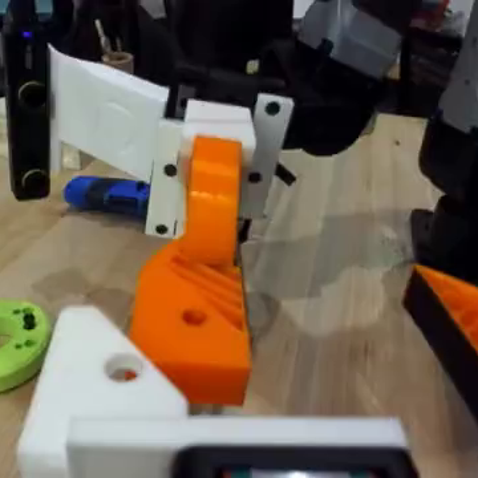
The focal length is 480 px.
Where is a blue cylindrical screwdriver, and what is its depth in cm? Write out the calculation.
Pixel: (106, 195)
Endpoints: (103, 211), (108, 178)
Apparent size = sqrt((108 - 103)^2 + (211 - 178)^2) = 33 px
Physical size: about 3.8 cm
Distance = focal length * physical size / apparent size = 480 * 3.8 / 33 = 55.3 cm
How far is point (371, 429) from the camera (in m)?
0.110
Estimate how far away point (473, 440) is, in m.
0.323
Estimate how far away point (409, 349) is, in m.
0.391
